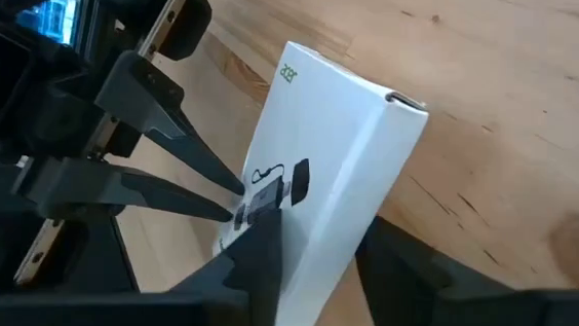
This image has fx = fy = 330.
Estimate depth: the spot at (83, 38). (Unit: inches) 6 inches
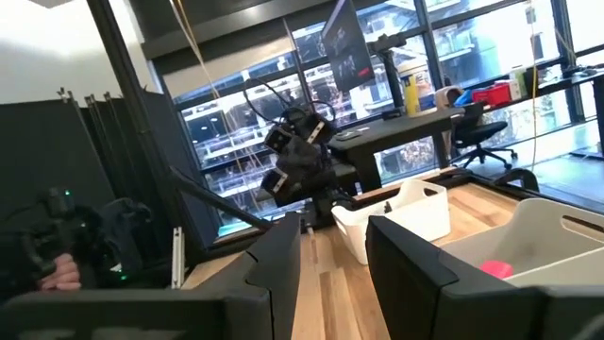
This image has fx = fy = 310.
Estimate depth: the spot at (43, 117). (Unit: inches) 83 inches
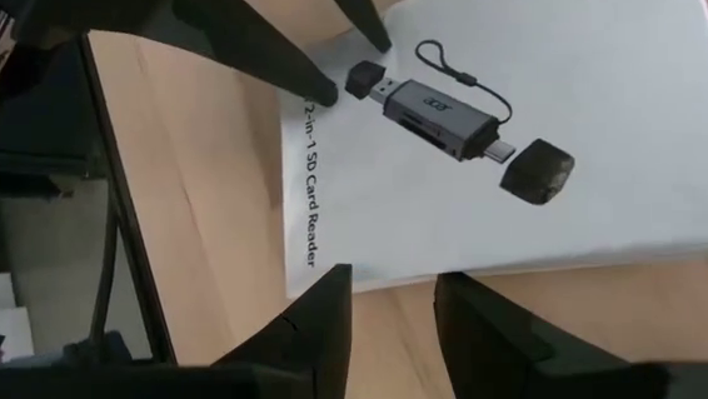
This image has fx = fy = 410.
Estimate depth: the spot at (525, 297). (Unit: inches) 5 inches
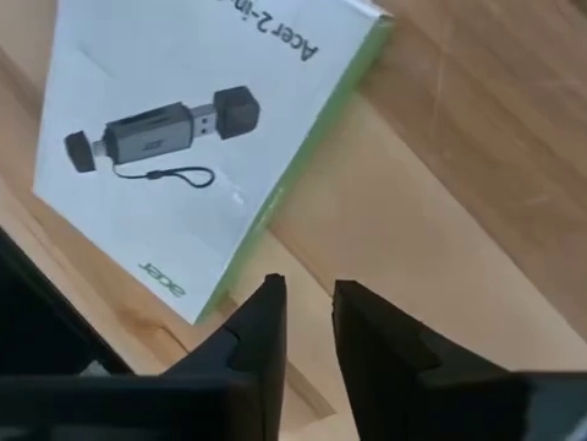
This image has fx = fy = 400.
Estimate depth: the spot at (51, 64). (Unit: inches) 5 inches
